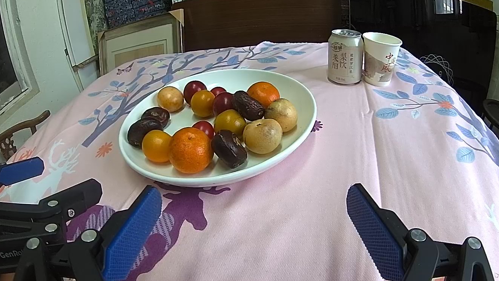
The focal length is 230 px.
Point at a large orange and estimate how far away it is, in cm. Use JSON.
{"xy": [191, 152], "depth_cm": 21.3}
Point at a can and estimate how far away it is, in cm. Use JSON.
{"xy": [346, 47], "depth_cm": 35.1}
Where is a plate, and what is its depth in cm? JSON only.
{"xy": [233, 79], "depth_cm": 38.7}
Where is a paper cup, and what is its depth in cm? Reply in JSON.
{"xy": [382, 47], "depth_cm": 32.5}
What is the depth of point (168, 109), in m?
0.338
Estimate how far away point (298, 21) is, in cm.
105.1
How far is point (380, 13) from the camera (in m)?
0.874
